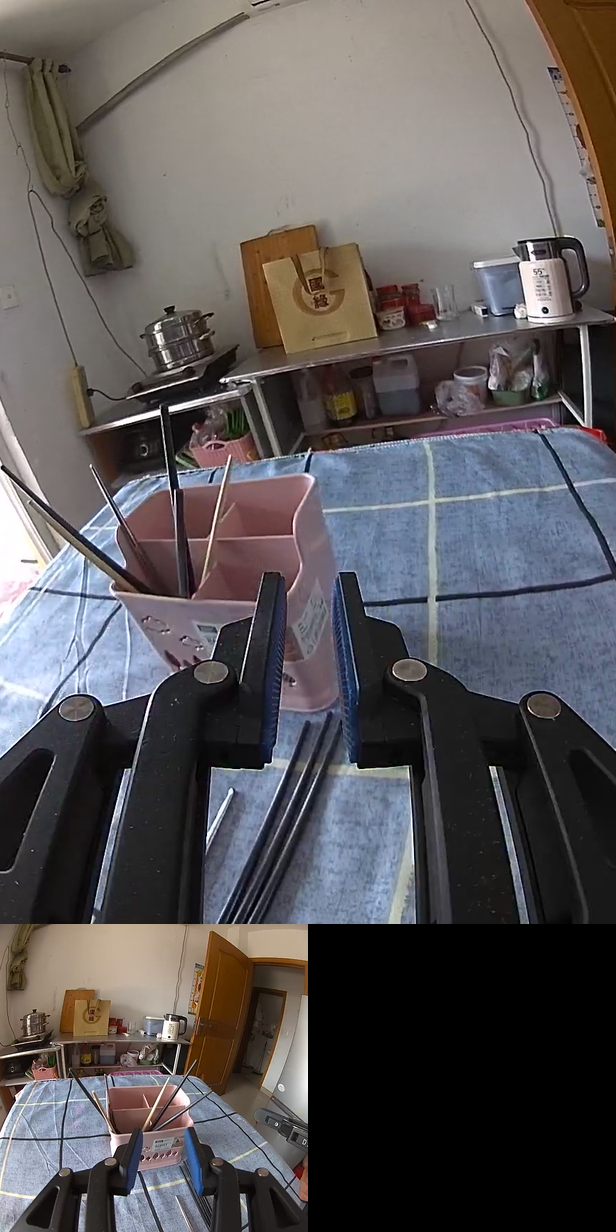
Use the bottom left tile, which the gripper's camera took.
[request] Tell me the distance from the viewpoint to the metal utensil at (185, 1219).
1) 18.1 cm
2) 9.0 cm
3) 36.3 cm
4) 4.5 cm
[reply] 1
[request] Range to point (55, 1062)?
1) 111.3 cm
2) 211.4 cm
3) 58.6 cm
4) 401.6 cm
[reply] 1
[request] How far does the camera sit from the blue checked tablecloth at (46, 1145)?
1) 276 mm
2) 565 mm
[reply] 1
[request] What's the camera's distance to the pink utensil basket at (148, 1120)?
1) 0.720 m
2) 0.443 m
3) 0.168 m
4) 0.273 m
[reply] 4
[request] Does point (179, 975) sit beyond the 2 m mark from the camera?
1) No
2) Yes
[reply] 1
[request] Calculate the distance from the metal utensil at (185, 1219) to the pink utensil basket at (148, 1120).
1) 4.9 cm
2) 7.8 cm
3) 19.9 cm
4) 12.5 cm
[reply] 3
